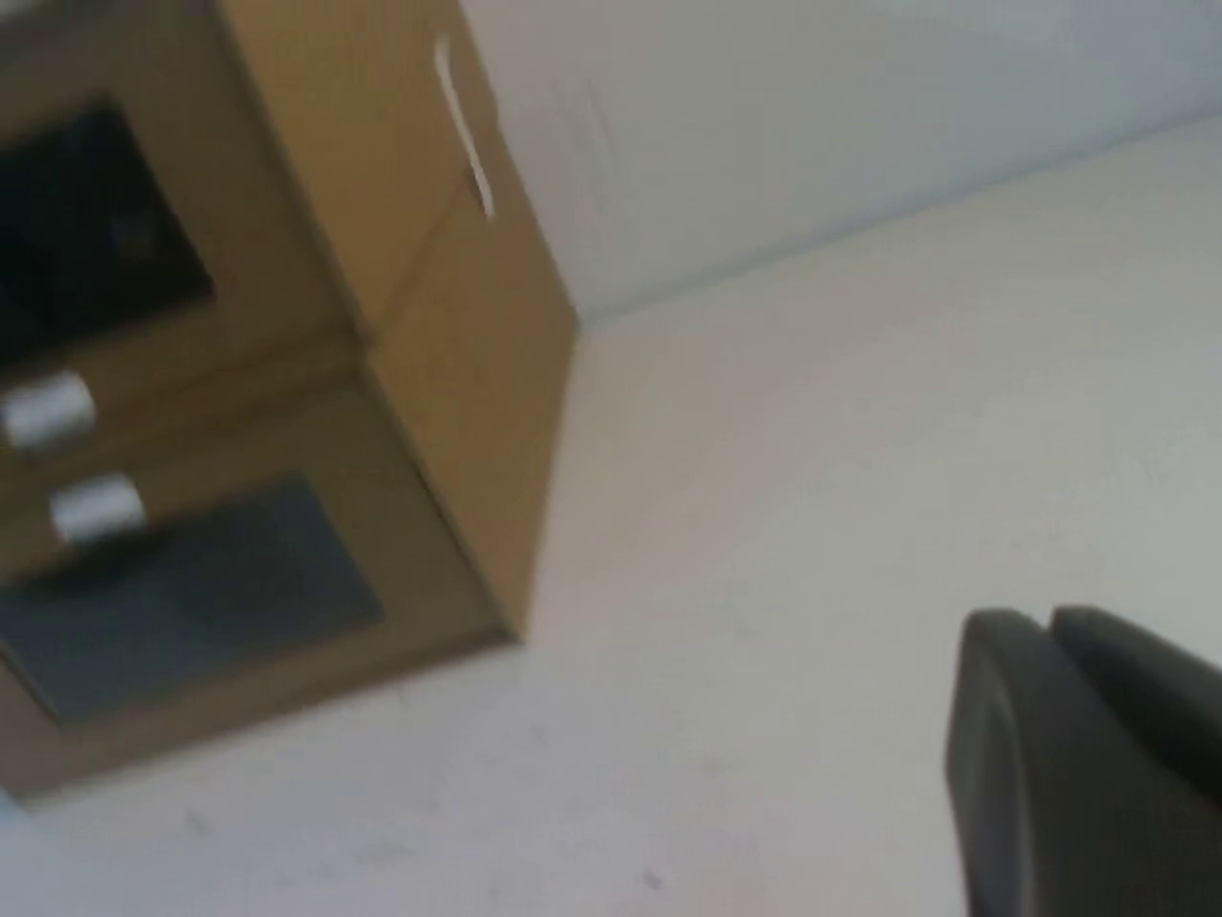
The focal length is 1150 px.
A horizontal scan of the image sees the white handle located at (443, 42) before the tag located at (100, 507). At which edge, right or left, does the scan finish? Return JSON.
=> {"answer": "left"}
Would moving the tag located at (100, 507) a bit to the left, as the camera sees it, bring it sideways closer to the white handle? Return JSON.
=> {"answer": "no"}
